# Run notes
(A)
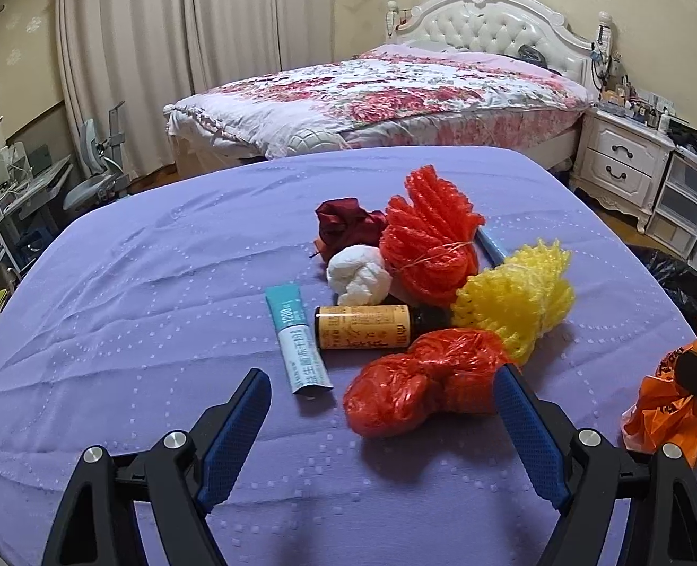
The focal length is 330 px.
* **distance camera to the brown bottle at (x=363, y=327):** 170 millimetres
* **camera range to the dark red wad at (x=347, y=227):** 212 millimetres
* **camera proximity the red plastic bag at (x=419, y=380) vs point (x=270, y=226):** The red plastic bag at (x=419, y=380)
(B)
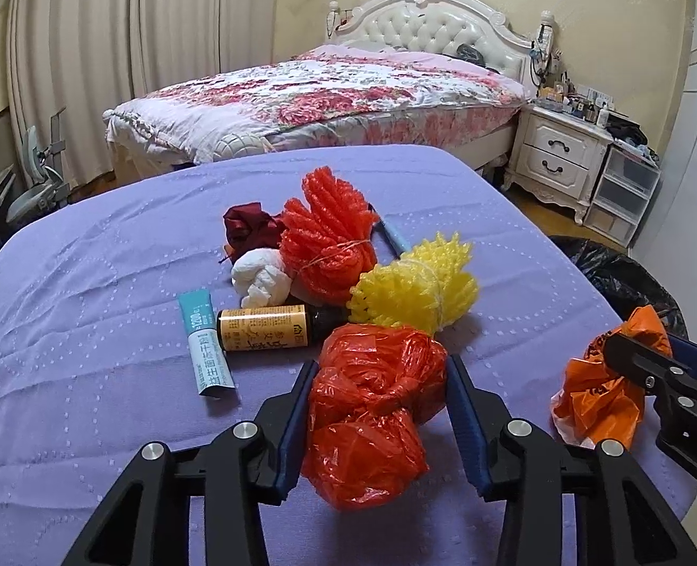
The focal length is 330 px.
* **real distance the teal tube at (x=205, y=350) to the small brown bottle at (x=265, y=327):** 39 millimetres
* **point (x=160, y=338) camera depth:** 188 millimetres
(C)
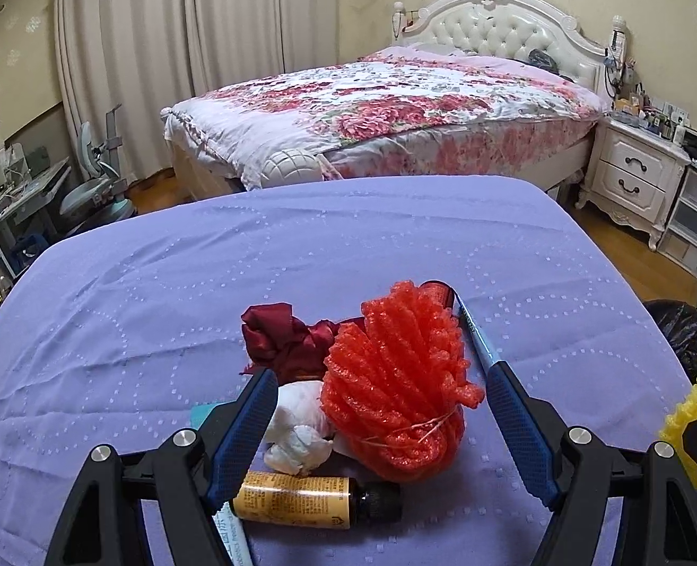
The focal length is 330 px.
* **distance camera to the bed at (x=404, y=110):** 612 millimetres
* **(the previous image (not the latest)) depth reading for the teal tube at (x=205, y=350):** 169 millimetres
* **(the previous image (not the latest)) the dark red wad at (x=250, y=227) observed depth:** 211 millimetres
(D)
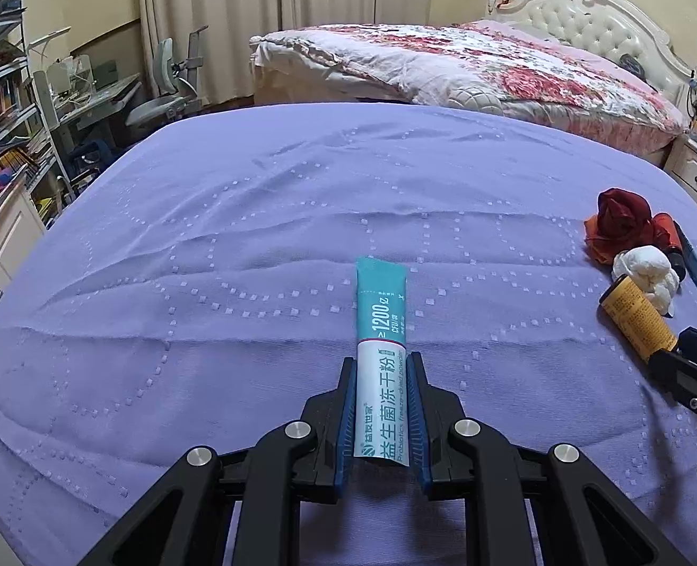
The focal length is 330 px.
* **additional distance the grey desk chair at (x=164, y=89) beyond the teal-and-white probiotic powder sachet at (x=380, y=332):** 1329 millimetres
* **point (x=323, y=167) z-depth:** 247 millimetres
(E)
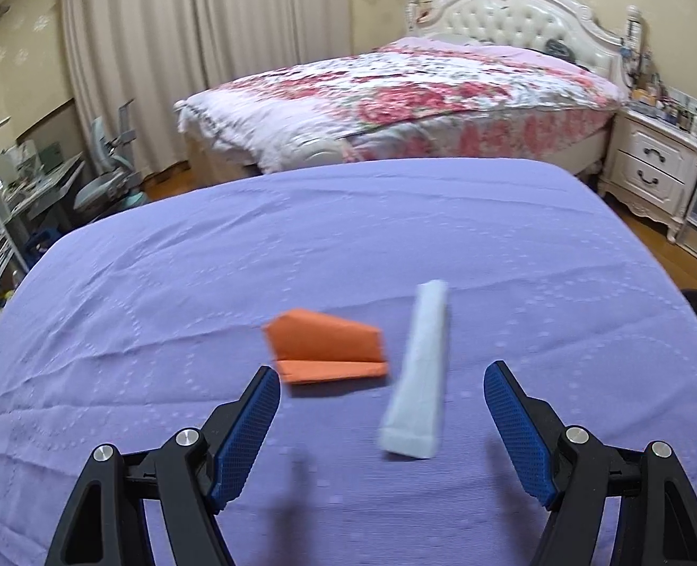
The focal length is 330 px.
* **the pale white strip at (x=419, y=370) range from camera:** 140 millimetres
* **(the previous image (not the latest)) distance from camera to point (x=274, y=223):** 201 millimetres
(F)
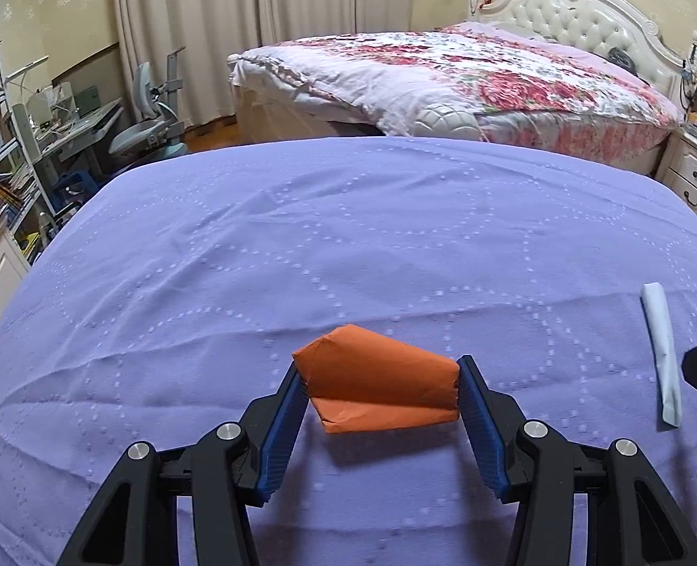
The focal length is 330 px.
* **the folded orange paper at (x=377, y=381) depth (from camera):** 106 millimetres
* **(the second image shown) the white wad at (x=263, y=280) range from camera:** 185 millimetres
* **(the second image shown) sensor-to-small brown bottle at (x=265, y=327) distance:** 172 millimetres
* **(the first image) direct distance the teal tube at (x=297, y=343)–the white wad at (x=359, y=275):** 52 millimetres
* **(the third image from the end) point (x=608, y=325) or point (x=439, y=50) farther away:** Point (x=439, y=50)
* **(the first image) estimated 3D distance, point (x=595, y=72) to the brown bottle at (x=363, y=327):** 2202 millimetres
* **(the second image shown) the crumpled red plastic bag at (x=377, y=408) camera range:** 93 millimetres
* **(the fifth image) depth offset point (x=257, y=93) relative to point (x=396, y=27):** -1491 millimetres
